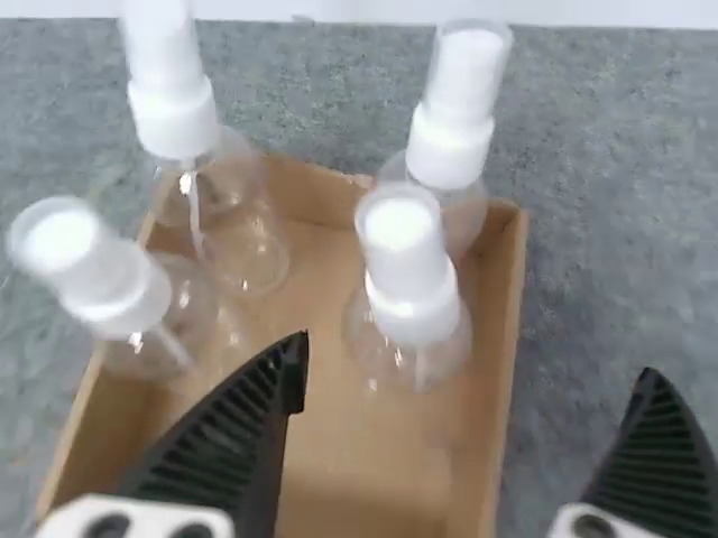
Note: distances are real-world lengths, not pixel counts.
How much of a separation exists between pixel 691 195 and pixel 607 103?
3.05 inches

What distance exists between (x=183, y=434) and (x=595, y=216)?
0.882 ft

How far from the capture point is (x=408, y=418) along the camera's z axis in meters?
0.264

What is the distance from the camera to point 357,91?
1.113ft

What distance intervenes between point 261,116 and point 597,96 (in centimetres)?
21.8

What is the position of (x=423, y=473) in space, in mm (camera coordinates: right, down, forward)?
(28, 102, 255)

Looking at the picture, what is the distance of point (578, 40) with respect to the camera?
34.5 centimetres

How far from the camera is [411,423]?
0.864ft

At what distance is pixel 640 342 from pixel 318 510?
188mm

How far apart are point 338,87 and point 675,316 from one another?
0.809 feet

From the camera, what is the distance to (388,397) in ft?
0.882

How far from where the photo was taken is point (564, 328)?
0.273 m

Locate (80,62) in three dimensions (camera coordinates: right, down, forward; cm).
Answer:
(-20.1, -14.5, 35.4)

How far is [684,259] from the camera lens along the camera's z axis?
28.4cm

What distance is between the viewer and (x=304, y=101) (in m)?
0.337

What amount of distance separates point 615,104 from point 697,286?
0.126m

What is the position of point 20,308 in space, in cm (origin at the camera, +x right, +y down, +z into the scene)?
(-20.0, 2.2, 29.1)

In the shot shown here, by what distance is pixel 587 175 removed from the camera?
12.03 inches
